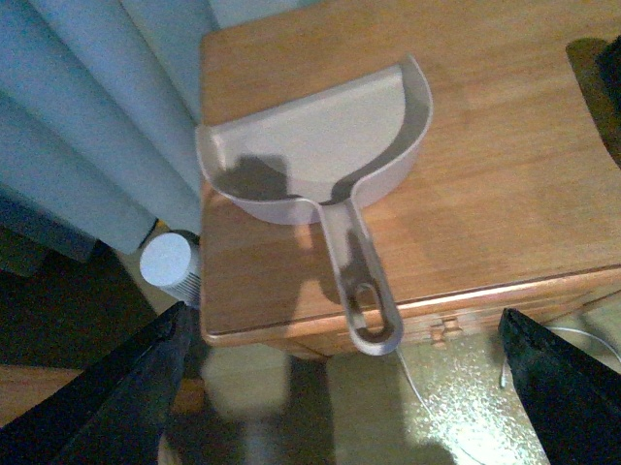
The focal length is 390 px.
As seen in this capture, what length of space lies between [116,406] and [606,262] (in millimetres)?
348

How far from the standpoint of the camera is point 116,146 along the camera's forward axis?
1.918ft

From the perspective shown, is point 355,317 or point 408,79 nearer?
point 355,317

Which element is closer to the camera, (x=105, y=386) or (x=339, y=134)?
(x=105, y=386)

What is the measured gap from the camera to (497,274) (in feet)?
1.01

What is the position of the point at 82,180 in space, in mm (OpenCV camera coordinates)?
(-413, -104, 699)

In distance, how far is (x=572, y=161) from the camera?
13.07 inches

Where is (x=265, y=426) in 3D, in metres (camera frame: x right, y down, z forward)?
(-0.085, 0.360, 0.735)

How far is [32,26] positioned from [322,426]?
73.5 centimetres

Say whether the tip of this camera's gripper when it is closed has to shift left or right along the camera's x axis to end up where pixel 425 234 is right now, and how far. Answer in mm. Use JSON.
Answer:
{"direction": "right", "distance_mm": 90}

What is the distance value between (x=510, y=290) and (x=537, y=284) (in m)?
0.02

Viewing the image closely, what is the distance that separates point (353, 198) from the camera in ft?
0.92

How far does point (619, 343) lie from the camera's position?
0.66 meters

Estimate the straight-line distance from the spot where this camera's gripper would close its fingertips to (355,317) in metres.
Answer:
0.14

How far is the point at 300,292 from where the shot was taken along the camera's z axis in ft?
1.10

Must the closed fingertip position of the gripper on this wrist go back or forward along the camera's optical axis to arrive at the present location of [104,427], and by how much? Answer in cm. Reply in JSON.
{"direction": "back", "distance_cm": 3.5}

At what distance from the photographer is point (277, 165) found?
389mm

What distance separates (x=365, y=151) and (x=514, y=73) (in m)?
0.17

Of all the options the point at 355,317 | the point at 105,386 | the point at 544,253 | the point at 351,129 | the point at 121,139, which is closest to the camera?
the point at 105,386

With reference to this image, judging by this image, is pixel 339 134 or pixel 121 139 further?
pixel 121 139

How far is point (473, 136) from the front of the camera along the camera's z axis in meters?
0.36

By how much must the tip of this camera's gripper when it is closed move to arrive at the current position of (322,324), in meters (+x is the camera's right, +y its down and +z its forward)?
(0.002, 0.051, 0.223)

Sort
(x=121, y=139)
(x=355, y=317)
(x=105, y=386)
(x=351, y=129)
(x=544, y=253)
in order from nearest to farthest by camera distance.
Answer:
(x=105, y=386), (x=355, y=317), (x=544, y=253), (x=351, y=129), (x=121, y=139)

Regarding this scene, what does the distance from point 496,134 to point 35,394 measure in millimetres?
545

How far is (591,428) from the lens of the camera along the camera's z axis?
0.07 meters

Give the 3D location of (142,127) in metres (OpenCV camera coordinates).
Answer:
(-0.235, -0.155, 0.539)

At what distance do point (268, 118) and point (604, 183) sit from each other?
0.31m
